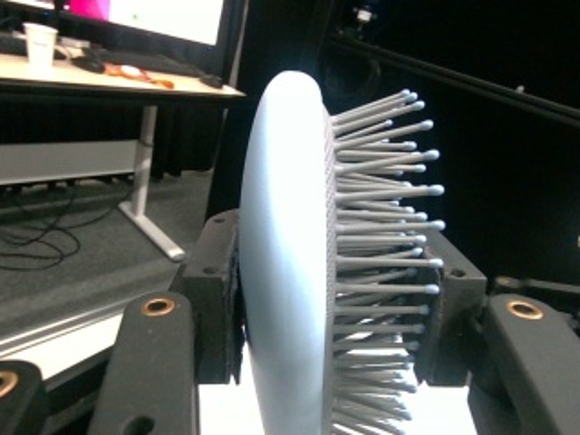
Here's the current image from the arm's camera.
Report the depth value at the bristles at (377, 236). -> 0.092 metres
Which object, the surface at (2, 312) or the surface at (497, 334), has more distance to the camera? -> the surface at (2, 312)
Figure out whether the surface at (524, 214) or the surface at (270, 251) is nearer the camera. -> the surface at (270, 251)
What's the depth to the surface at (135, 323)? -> 0.069 metres
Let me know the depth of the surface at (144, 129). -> 1.656 metres
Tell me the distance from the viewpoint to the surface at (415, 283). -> 0.089 metres
